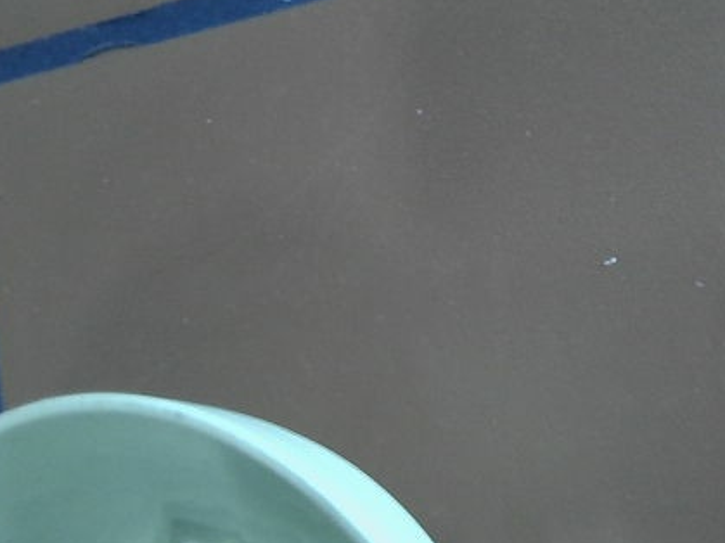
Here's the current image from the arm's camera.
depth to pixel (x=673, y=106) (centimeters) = 18.0
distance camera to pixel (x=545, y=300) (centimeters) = 19.0
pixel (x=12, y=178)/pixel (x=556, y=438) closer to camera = pixel (x=556, y=438)
